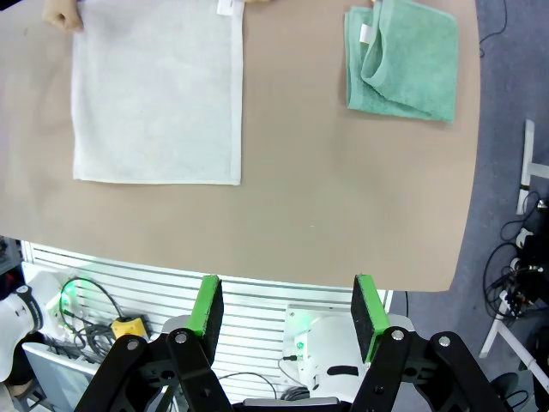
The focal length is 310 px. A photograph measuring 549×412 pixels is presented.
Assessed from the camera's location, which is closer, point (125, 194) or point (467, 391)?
point (467, 391)

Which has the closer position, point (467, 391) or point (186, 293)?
point (467, 391)

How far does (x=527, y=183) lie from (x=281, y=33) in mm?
1511

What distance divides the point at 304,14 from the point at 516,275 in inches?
66.03

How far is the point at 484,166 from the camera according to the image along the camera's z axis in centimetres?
127.4

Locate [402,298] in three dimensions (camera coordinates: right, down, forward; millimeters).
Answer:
(648, 439, 1460)

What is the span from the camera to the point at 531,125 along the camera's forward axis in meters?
1.165

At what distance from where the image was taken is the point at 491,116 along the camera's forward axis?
3.975 feet

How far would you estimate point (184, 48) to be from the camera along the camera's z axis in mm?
450

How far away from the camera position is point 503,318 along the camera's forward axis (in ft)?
4.637

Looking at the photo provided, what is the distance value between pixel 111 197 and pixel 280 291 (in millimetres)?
407

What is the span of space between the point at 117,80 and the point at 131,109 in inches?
2.62

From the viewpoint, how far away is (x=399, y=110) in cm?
43.3

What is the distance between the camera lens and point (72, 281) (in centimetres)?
72.8

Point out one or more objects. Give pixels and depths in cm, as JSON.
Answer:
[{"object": "folded green towel", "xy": [402, 60], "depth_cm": 40.3}]

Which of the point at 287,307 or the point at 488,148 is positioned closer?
the point at 287,307

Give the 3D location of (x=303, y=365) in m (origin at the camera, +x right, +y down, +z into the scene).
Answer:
(0.061, 0.343, 0.640)

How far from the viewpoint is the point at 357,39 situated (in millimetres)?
419
